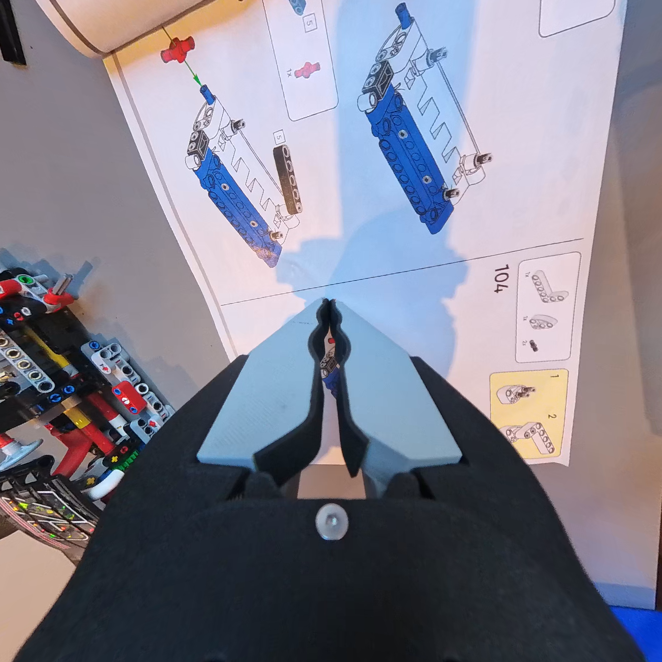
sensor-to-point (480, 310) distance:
14.1 cm
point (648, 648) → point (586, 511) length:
12.6 cm
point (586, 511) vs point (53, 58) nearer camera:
Point (53, 58)
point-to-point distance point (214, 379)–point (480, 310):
12.7 cm
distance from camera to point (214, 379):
8.6 cm
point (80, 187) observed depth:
14.8 cm
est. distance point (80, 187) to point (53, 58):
5.2 cm
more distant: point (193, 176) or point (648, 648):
Point (648, 648)
